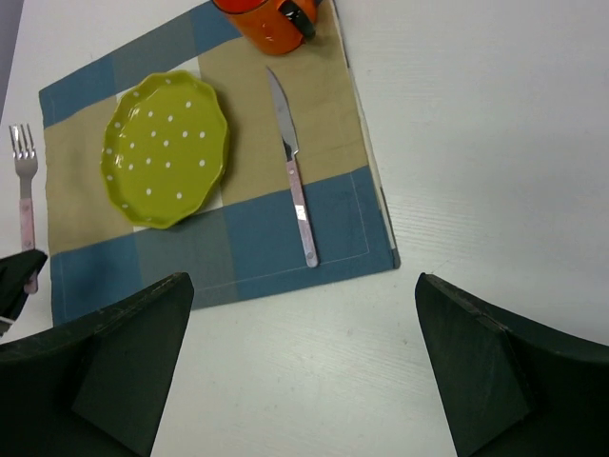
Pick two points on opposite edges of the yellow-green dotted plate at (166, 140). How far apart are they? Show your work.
True span ≈ 19.0 cm
Opposite edges: (154, 226), (176, 72)
Span in the image = √((176 − 154)² + (226 − 72)²) = 156 px
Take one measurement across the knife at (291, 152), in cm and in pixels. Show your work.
True span ≈ 21.5 cm
Opposite edges: (276, 77), (314, 267)
Span in the image = √((314 − 276)² + (267 − 77)²) = 194 px
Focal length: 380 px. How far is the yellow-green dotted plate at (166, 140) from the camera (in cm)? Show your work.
Depth = focal length × true span ÷ span in the image = 380 × 19.0 ÷ 156 = 46.3 cm
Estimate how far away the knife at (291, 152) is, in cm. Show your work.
Depth = focal length × true span ÷ span in the image = 380 × 21.5 ÷ 194 = 42.1 cm
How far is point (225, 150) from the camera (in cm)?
41.9
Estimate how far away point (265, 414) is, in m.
0.390
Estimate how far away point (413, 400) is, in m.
0.338
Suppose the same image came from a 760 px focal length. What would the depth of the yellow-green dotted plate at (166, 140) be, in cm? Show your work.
Depth = focal length × true span ÷ span in the image = 760 × 19.0 ÷ 156 = 92.6 cm
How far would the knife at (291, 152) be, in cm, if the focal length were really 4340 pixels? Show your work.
Depth = focal length × true span ÷ span in the image = 4340 × 21.5 ÷ 194 = 481.0 cm
